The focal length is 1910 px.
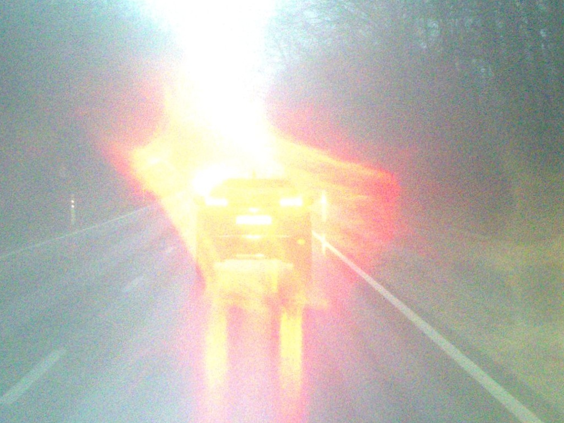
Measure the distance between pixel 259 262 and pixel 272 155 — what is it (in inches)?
61.3

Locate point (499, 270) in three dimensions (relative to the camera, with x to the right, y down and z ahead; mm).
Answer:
(1635, 444, 14386)

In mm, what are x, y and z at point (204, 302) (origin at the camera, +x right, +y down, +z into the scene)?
(-1121, 1313, 27681)

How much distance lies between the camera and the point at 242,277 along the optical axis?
2771cm

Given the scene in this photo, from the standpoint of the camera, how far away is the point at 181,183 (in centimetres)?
2750

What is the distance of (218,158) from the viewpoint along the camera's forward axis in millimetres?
27659

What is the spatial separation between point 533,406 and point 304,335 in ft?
48.6

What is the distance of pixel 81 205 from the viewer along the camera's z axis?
63591 millimetres

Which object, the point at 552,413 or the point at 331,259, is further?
the point at 331,259

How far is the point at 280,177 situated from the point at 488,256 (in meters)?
13.3

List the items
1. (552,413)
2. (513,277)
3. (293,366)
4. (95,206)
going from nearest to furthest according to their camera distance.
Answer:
1. (552,413)
2. (513,277)
3. (293,366)
4. (95,206)

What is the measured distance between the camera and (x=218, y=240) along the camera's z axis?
27620 mm

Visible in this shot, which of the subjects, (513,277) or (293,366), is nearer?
(513,277)

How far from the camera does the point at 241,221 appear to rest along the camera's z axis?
27646 mm

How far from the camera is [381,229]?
91.0ft

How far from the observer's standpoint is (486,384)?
14.4 metres

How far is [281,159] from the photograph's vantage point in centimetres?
2768

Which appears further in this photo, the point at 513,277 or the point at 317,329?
the point at 317,329

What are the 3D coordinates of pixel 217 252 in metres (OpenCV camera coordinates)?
(-0.93, 0.59, 27.68)

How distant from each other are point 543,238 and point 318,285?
1333 centimetres

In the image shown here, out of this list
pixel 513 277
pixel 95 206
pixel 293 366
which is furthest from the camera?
pixel 95 206

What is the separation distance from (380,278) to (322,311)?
993 millimetres

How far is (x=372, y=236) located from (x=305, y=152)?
154 centimetres
